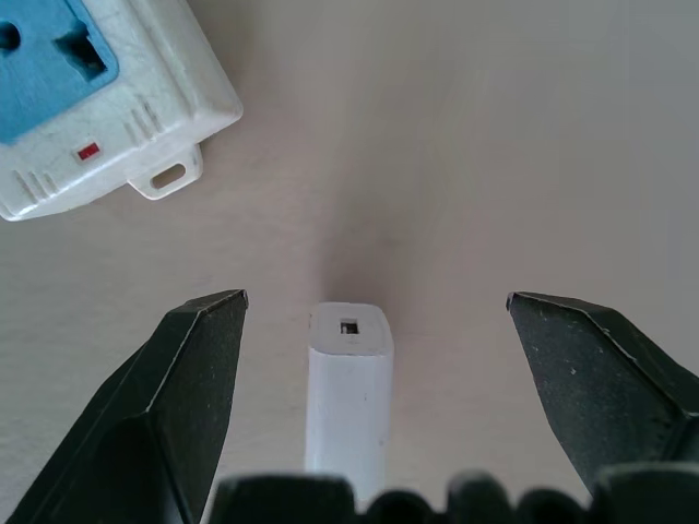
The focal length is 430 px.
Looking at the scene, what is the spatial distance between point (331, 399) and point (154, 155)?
81 millimetres

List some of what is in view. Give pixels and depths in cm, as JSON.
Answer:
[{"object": "white charger", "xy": [346, 392], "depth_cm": 11.9}]

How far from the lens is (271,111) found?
13.2 centimetres

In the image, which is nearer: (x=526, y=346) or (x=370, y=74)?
(x=526, y=346)

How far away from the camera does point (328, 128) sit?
0.445ft

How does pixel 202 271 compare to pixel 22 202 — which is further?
pixel 202 271

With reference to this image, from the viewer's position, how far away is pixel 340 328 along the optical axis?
0.130 meters

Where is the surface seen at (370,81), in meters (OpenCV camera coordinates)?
(0.008, -0.056, 0.133)

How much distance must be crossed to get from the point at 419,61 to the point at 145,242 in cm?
10.4

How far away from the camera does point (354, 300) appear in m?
0.153

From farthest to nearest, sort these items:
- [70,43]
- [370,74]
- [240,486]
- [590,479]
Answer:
[370,74] → [70,43] → [590,479] → [240,486]

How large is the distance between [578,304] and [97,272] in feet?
0.453

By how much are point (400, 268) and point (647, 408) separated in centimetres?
9.4

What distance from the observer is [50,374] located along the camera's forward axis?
15.0cm

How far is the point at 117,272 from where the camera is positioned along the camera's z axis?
0.141 m

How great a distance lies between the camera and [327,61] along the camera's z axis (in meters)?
0.130

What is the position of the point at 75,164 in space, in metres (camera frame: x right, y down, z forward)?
(-0.064, -0.023, 0.103)

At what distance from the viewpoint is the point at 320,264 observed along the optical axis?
0.148 m
